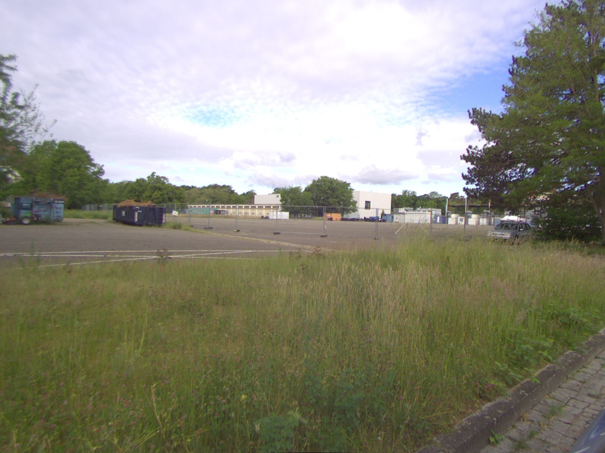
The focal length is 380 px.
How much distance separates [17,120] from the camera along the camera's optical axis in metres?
25.1

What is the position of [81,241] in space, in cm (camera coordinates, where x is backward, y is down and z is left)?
(-1318, 50, 760)

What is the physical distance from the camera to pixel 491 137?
23139 mm

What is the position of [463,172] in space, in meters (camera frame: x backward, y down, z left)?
(-30.76, -4.31, -13.42)

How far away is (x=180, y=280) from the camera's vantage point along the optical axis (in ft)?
18.8

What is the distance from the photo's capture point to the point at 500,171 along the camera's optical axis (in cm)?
2713

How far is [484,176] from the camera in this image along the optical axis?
27714 millimetres

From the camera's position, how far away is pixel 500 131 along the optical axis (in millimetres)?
26296

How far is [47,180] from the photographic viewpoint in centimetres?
6587

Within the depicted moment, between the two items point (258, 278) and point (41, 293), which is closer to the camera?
point (41, 293)

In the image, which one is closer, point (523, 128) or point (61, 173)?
point (523, 128)

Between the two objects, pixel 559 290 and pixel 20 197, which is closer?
pixel 559 290

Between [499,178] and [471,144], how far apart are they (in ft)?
10.5

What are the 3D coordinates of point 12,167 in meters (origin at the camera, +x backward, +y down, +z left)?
(-21.78, -3.26, 16.44)

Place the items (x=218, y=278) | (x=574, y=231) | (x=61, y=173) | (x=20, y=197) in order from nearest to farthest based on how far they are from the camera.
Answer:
(x=218, y=278)
(x=574, y=231)
(x=20, y=197)
(x=61, y=173)

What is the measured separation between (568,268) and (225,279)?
5548 millimetres

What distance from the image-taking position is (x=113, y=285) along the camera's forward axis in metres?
5.37

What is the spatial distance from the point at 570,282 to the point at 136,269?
22.9ft

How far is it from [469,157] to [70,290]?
29211mm

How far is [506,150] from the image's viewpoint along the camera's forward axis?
27.3m

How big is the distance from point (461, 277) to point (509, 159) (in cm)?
2513

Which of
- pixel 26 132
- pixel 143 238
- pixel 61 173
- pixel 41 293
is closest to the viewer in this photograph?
pixel 41 293

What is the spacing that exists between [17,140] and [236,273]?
26.6m
